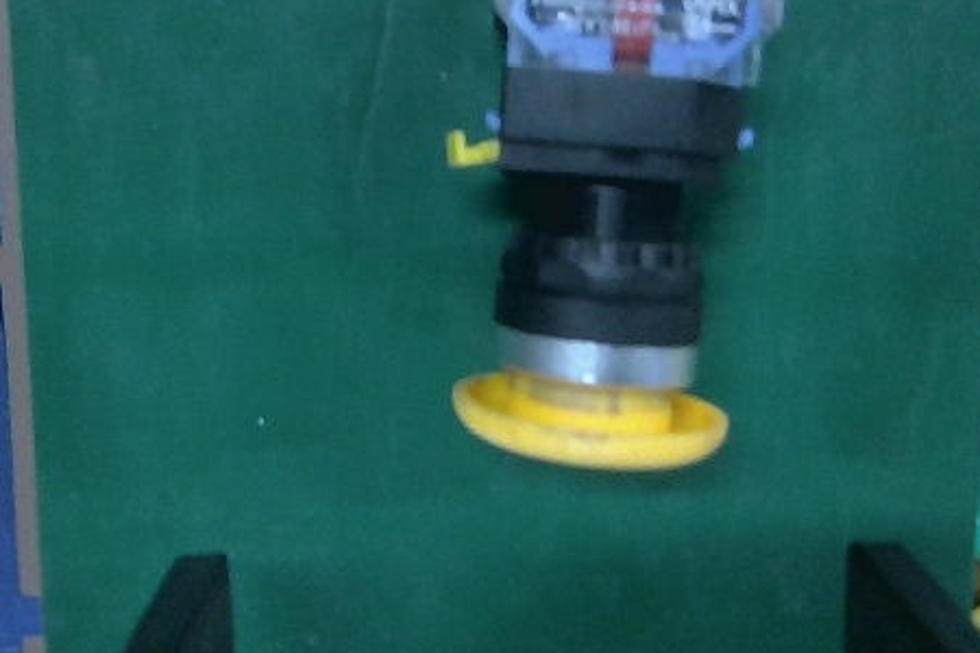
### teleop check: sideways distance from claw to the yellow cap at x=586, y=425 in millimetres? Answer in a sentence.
The horizontal offset in the image from the tool tip to the yellow cap at x=586, y=425 is 6 mm to the right.

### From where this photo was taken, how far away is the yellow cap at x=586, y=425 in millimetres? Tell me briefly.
The depth of the yellow cap at x=586, y=425 is 135 mm.

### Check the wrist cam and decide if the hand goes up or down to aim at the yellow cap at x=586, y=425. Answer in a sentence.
To point right at the yellow cap at x=586, y=425, the image-frame shift for the gripper is up.

